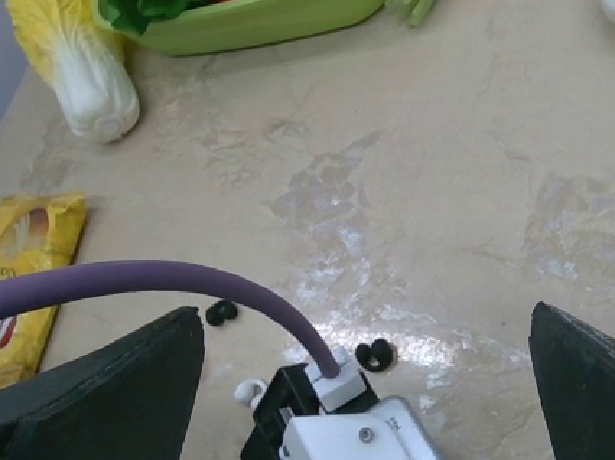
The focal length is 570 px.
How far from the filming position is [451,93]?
465 mm

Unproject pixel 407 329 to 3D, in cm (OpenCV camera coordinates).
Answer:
(7.2, 7.2, 40.2)

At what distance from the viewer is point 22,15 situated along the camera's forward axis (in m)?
0.66

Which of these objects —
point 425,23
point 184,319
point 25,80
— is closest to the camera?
point 184,319

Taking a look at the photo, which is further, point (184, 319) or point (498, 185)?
point (498, 185)

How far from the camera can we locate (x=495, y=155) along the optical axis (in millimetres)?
422

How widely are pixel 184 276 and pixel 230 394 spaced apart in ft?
1.08

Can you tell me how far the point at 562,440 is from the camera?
116 millimetres

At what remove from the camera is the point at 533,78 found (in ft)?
1.42

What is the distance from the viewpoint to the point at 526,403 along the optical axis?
1.126ft

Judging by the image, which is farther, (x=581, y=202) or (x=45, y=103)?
(x=45, y=103)

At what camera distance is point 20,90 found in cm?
82.0

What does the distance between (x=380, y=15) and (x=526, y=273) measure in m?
0.30

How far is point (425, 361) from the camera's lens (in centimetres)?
38.6

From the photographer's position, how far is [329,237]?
46.8cm

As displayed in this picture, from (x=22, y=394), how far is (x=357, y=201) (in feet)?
1.28

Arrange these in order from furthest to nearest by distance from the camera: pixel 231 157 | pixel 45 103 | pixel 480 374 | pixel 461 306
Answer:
pixel 45 103 → pixel 231 157 → pixel 461 306 → pixel 480 374

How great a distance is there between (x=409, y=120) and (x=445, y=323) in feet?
0.59

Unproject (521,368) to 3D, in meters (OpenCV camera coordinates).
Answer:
(0.139, 0.090, 0.352)

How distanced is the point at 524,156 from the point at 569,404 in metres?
0.33

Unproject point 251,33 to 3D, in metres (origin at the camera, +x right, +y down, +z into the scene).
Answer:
(-0.053, -0.193, 0.575)

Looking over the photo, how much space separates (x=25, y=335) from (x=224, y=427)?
25.7 cm

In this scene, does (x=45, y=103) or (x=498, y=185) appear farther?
(x=45, y=103)
